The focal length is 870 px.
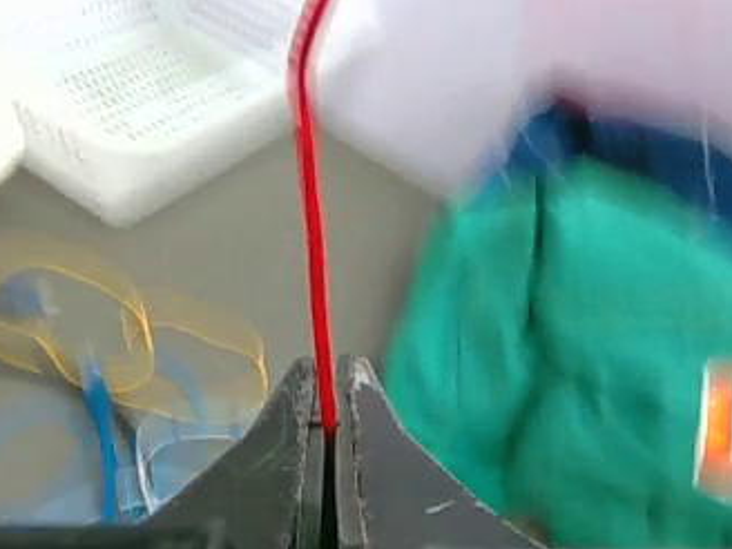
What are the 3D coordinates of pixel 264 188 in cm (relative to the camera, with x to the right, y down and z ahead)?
(-8.5, -7.2, 72.4)

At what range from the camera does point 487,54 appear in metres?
0.756

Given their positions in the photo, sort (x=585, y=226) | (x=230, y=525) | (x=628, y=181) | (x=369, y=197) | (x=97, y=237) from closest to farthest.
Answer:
(x=230, y=525)
(x=585, y=226)
(x=97, y=237)
(x=628, y=181)
(x=369, y=197)

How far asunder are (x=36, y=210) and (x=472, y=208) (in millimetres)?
319

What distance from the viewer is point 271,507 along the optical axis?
84mm

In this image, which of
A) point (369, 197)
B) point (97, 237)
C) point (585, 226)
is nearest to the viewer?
point (585, 226)

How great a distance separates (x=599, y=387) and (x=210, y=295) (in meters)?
0.272

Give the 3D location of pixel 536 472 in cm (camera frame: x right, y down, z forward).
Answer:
(9.7, 11.3, 50.3)

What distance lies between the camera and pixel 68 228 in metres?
0.623

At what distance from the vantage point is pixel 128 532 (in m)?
0.034

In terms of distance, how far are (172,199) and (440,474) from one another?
23.97 inches

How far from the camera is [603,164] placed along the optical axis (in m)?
0.669

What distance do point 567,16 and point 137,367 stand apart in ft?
1.430

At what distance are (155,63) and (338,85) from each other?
0.577 ft

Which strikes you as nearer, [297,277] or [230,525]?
[230,525]

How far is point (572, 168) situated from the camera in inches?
26.73

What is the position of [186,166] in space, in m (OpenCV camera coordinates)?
(-0.134, -0.080, 0.641)

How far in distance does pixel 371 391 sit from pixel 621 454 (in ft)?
1.270

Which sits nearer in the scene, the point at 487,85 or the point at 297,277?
the point at 297,277

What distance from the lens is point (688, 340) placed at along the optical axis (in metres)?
0.514

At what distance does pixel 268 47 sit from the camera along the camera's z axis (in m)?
0.841

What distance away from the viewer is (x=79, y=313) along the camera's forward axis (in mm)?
568

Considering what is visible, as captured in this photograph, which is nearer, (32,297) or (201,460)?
(201,460)
